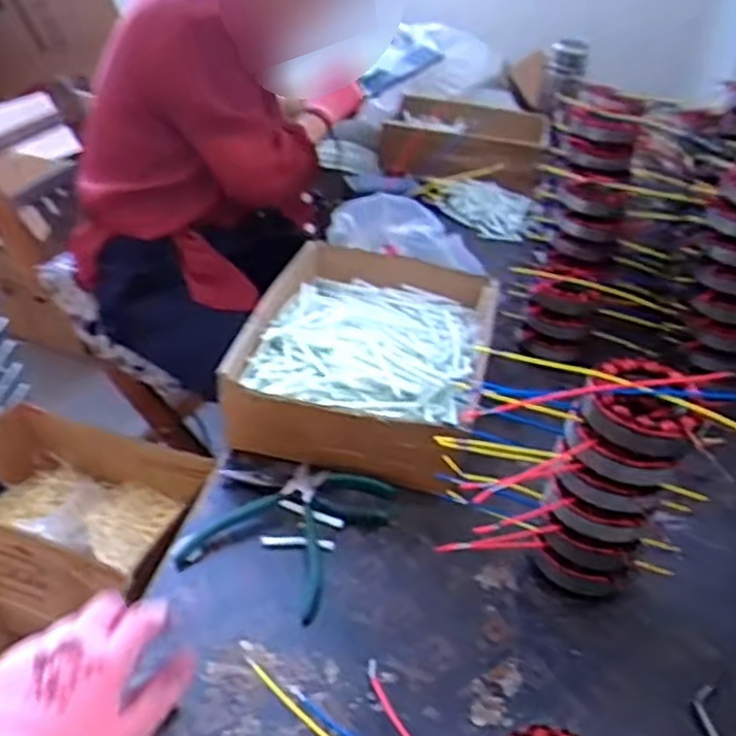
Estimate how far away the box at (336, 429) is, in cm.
82.3
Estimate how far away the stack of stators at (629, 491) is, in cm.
59.6
